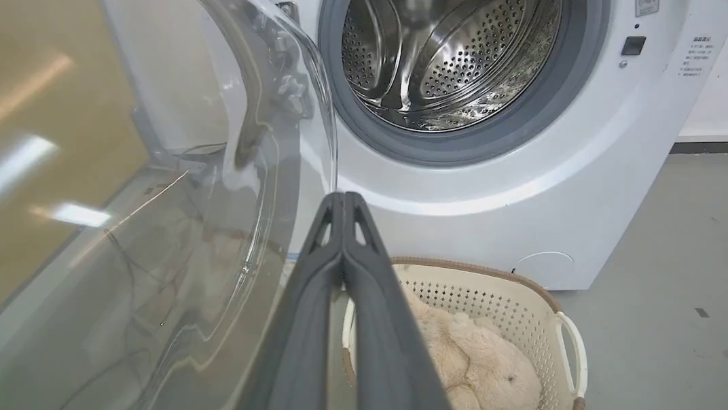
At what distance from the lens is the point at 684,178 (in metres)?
0.946

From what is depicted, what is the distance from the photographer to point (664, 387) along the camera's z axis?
54.5 centimetres

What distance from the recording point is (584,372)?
408mm

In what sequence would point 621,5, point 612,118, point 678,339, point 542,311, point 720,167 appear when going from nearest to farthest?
point 621,5
point 612,118
point 542,311
point 678,339
point 720,167

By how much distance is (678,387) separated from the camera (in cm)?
54.4

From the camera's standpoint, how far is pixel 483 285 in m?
0.568

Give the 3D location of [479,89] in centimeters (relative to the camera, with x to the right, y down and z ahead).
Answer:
(27.0, -27.0, 77.0)

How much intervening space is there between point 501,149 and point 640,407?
46.0 cm

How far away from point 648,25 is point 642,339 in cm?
53.8

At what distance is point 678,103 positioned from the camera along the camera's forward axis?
40.6cm

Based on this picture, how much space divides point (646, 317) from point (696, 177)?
1.937 feet

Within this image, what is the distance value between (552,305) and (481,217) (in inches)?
6.24

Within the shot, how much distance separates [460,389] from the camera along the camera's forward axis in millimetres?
478

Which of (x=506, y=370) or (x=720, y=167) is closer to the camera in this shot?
(x=506, y=370)

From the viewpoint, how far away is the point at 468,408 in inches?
18.20

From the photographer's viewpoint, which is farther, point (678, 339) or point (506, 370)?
point (678, 339)

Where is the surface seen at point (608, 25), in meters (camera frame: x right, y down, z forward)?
(0.284, -0.208, 0.372)

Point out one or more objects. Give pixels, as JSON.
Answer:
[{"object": "glass bowl", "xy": [123, 184]}]
